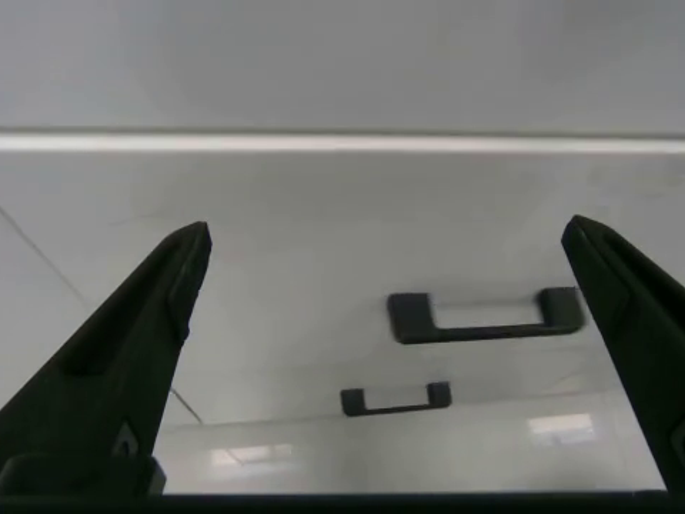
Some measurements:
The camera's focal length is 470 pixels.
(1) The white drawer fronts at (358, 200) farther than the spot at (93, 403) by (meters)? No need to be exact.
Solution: 0.11
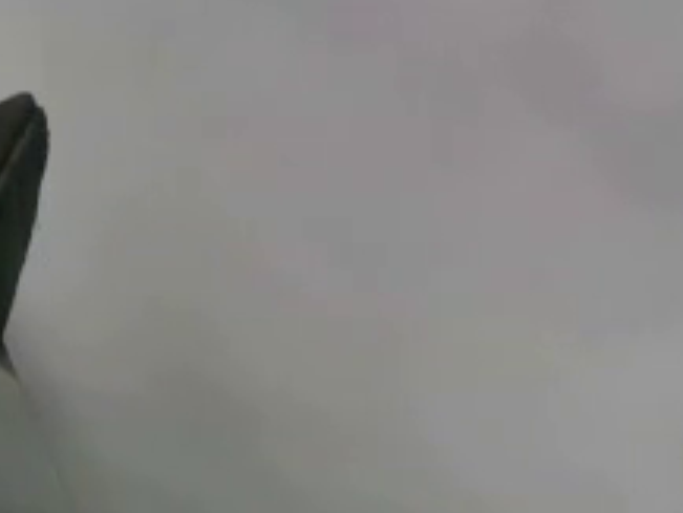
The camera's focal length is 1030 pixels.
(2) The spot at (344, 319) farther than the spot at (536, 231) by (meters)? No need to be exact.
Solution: 0.07
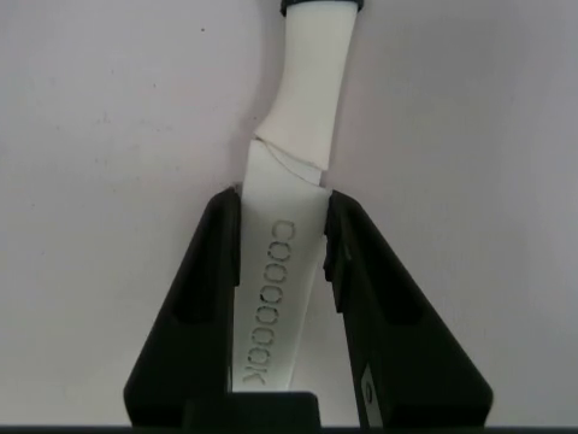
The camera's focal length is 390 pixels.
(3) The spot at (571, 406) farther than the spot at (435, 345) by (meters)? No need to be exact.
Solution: 0.09
